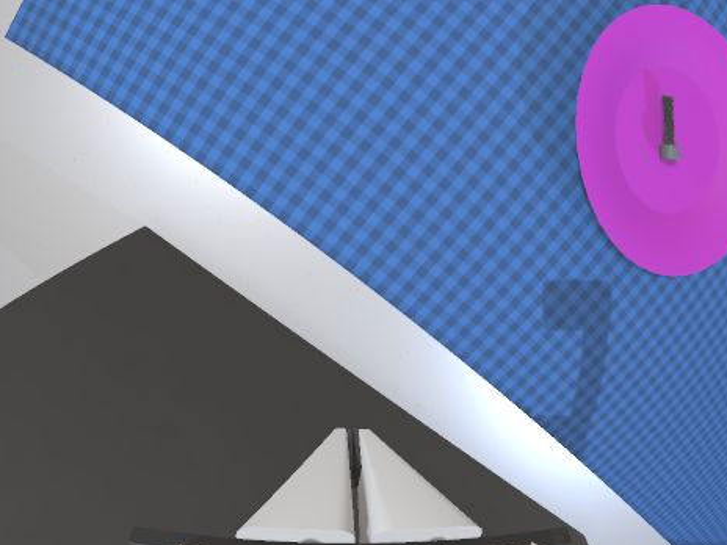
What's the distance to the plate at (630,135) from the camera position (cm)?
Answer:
21.2 cm.
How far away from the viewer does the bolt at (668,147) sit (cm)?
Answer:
20.4 cm.
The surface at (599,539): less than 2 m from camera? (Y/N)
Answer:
Y.
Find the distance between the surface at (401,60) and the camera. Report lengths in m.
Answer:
0.205 m.
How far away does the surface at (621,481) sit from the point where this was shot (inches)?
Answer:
11.6 in.
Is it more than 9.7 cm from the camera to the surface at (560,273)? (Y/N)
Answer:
Y.
